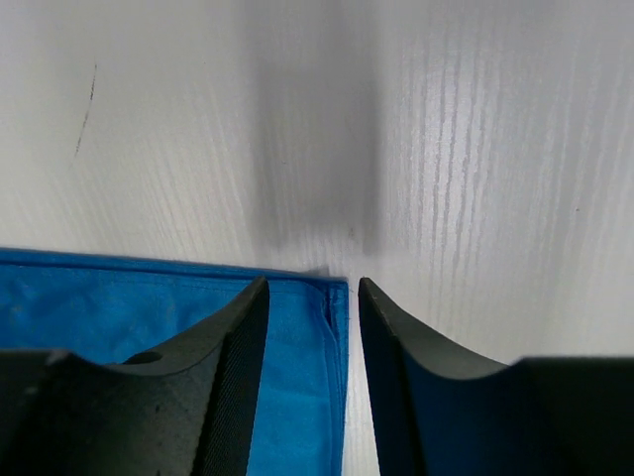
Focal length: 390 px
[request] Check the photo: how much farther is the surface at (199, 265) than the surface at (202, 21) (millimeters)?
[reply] 44
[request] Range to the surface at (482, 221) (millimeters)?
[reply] 151
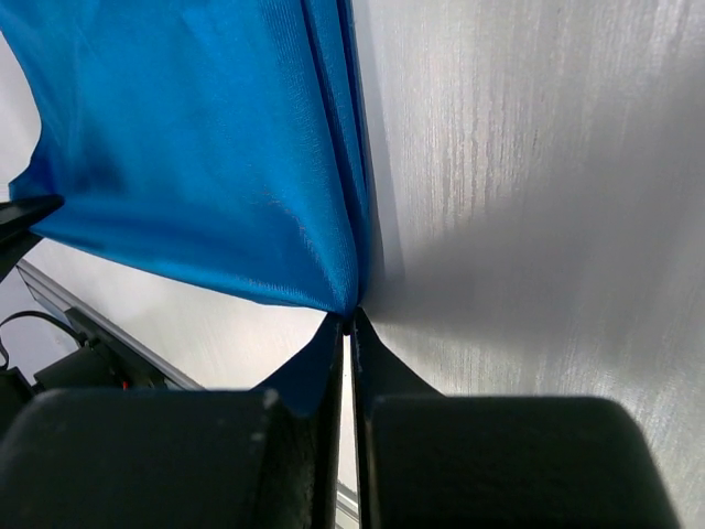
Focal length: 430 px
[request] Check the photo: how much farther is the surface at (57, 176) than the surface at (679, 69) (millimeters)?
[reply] 190
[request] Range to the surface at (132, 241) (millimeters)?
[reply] 209
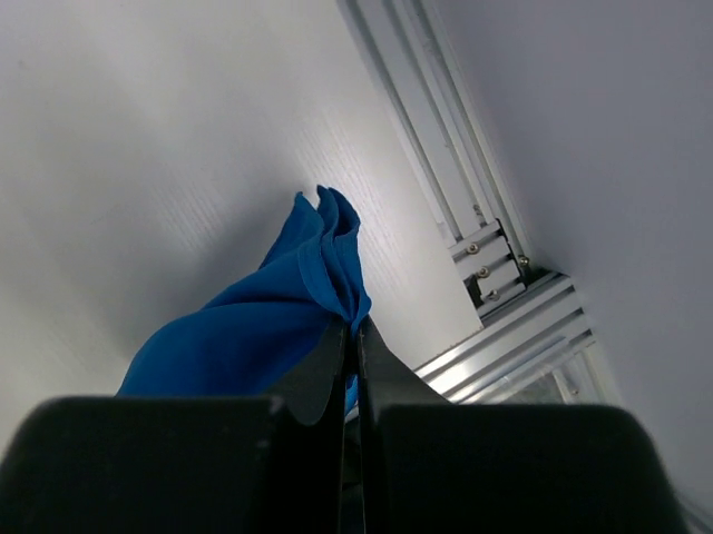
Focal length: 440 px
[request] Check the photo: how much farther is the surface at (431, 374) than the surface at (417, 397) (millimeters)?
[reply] 378
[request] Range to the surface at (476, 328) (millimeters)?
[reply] 459
